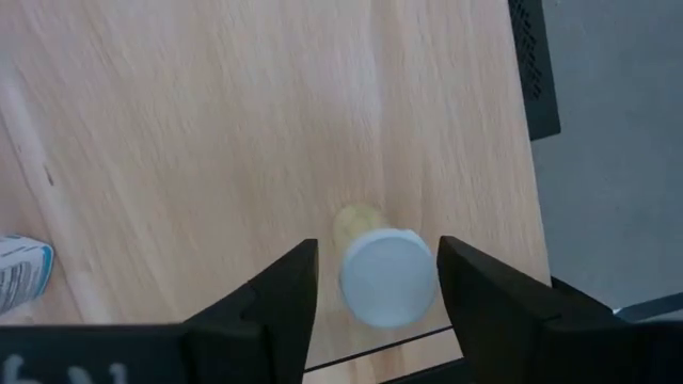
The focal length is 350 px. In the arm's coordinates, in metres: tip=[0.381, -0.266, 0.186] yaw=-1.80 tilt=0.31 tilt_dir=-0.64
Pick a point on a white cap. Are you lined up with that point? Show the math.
White cap: pixel (386, 274)
Spot straight below the gripper: (379, 253)
Error right in the image: about -0.003 m
Error up in the image: about -0.001 m
Image right, in the arm's axes = (cos(yaw), sin(yaw)) = (cos(-1.80), sin(-1.80)) = (-0.227, -0.974)
Image up, in the arm's axes = (-sin(yaw), cos(yaw)) = (0.974, -0.227)
Move = error right * image right + error up * image up = -0.003 * (-0.227, -0.974) + (-0.001) * (0.974, -0.227) = (0.000, 0.003) m
Goal = tip + move = (0.381, -0.266) + (0.000, 0.003) = (0.381, -0.263) m
Distance to move = sqrt(0.000^2 + 0.003^2) = 0.003 m
Lined up (within 0.02 m)? 0.003 < 0.02, so yes
